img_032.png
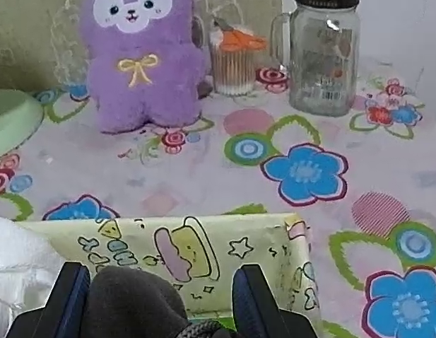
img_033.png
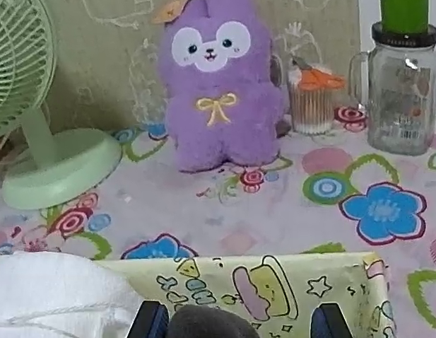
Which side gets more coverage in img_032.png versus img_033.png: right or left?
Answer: right
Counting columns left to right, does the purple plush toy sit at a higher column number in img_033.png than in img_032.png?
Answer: yes
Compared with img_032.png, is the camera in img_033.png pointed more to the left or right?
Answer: left
